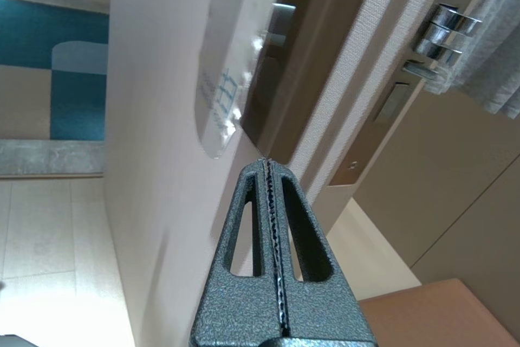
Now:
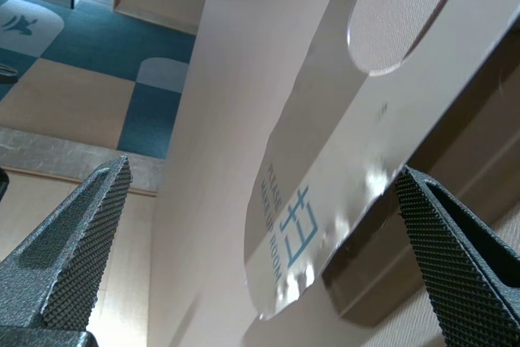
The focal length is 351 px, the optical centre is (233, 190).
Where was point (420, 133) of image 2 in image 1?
[268, 11]
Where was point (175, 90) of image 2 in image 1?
[96, 72]
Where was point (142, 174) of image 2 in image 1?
[83, 158]
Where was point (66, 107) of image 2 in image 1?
out of view
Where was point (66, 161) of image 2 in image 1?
[0, 159]
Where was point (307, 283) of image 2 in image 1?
[237, 118]
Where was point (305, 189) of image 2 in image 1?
[227, 70]
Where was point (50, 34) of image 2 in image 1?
out of view
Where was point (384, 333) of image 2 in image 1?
[293, 161]
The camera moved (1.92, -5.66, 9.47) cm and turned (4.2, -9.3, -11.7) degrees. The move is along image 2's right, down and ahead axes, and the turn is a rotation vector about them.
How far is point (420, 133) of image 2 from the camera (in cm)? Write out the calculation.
In image 1: (268, 11)
Lens distortion: small
Corrected for the turn = (268, 11) rotated by (-4.2, 9.3, 11.7) degrees = (358, 53)
Shift in y = 53 − 133 = -80 px
Pixels from centre = 53 − 190 = -137 px
Depth = (focal length × move down − pixels from centre × move ahead) ÷ shift = (351 × (-5.66) − (-137) × 9.47) ÷ (-80) = (-1986.66 − (-1297.39)) ÷ (-80) = -689.27 ÷ (-80) = 8.6 cm
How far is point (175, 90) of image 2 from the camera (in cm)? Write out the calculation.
In image 1: (96, 72)
Lens distortion: small
Corrected for the turn = (96, 72) rotated by (-4.2, 9.3, 11.7) degrees = (182, 86)
Shift in x = 182 − 175 = 7 px, too small to triangulate
Depth ≈ 201.6 cm
